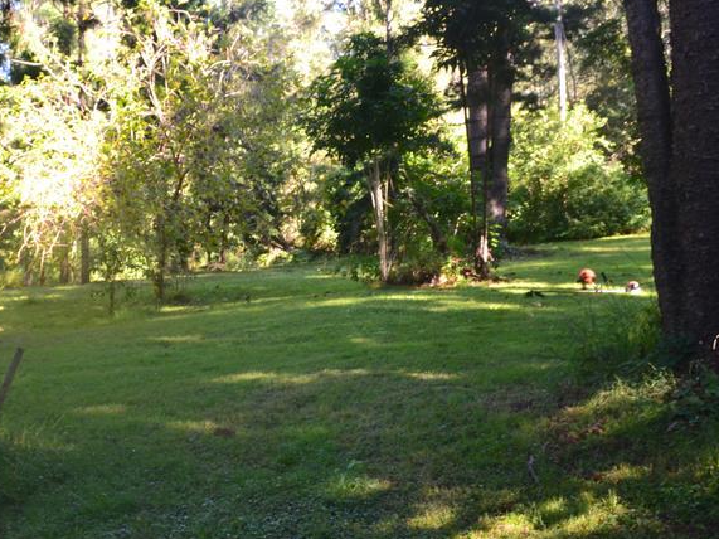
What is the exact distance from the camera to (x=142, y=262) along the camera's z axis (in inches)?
614

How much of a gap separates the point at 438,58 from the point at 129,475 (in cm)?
709

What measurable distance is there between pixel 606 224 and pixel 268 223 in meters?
12.5

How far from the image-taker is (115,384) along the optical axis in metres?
8.85

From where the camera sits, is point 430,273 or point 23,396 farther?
point 430,273

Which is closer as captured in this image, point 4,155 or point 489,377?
point 489,377

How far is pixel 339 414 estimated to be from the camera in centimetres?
716

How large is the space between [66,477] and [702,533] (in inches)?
151

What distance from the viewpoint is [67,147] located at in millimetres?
14434

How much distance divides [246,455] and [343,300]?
753 centimetres

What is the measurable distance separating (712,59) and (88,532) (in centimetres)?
486

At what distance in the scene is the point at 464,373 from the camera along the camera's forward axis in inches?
315

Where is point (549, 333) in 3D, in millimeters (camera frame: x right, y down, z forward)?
(1868, 627, 9518)

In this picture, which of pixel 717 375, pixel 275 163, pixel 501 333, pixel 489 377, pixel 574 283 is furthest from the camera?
pixel 275 163

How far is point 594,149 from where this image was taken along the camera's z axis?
93.9 feet

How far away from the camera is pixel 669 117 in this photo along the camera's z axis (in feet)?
22.8

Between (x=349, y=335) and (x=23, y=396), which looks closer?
(x=23, y=396)

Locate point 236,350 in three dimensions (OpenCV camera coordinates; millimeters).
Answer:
(-1371, 900, 10296)

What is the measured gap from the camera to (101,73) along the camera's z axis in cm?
1508

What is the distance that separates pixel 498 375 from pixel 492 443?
5.46 ft

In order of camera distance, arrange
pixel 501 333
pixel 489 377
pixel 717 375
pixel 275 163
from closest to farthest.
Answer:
pixel 717 375 → pixel 489 377 → pixel 501 333 → pixel 275 163

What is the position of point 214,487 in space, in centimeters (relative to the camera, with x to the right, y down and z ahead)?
(-92, 138, 586)

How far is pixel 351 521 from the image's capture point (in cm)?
523
